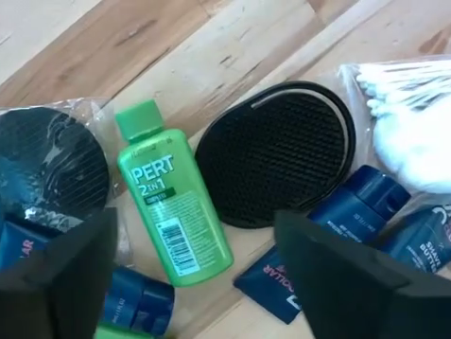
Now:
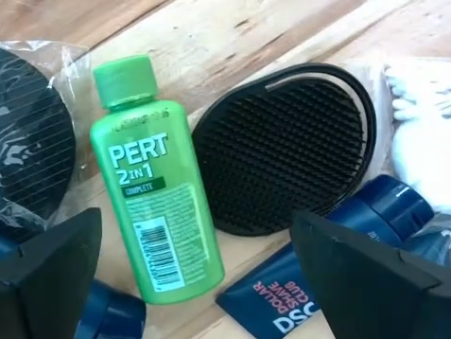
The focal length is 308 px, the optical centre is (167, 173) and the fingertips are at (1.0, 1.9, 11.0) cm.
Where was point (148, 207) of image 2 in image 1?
[164, 211]
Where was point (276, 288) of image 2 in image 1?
[283, 269]
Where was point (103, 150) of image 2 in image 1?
[127, 172]
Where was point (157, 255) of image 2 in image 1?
[176, 246]
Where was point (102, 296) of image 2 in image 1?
[138, 283]
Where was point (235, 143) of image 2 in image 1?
[231, 154]
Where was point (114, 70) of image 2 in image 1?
[129, 114]
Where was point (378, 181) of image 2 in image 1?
[361, 171]
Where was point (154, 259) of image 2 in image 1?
[174, 250]
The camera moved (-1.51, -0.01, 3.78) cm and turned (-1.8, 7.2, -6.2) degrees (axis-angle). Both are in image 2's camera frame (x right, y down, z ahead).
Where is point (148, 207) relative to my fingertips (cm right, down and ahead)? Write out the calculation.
Match in image 1: (164, 211)
Lens distortion: small
Corrected for the turn = (164, 211) rotated by (1.8, -7.2, 6.2) degrees = (122, 199)
Shift in x = 122 - 148 = -26 px
Pixels from centre = 122 - 167 = -45 px
Depth = (focal length * move right - pixels from centre * move ahead) / shift = (308 * (-1.51) - (-45) * 3.78) / (-26) = (-465.08 - (-170.1)) / (-26) = -294.98 / (-26) = 11.3 cm
Right of the camera = (x - centre x) * depth / focal length = (148 - 167) * 11.3 / 308 = -0.7 cm
Down from the camera = (y - centre y) * depth / focal length = (207 - 173) * 11.3 / 308 = 1.2 cm
From the fingertips = (right, down, depth) - fingertips = (-0.7, 1.2, 11.3) - (1.0, 1.9, 11.0) = (-1.7, -0.7, 0.3) cm
Is that point where the fingertips would close? maybe
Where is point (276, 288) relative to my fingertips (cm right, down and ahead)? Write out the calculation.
Match in image 1: (283, 269)
Lens distortion: small
Corrected for the turn = (283, 269) rotated by (1.8, -7.2, 6.2) degrees = (230, 265)
Shift in x = 230 - 276 = -46 px
Pixels from centre = 230 - 167 = 63 px
Depth = (focal length * move right - pixels from centre * move ahead) / shift = (308 * (-1.51) - 63 * 3.78) / (-46) = (-465.08 - 238.14) / (-46) = -703.22 / (-46) = 15.3 cm
Right of the camera = (x - centre x) * depth / focal length = (276 - 167) * 15.3 / 308 = 5.4 cm
Down from the camera = (y - centre y) * depth / focal length = (288 - 173) * 15.3 / 308 = 5.7 cm
From the fingertips = (right, down, depth) - fingertips = (5.4, 5.7, 15.3) - (1.0, 1.9, 11.0) = (4.4, 3.8, 4.3) cm
Is that point where the fingertips would close? no
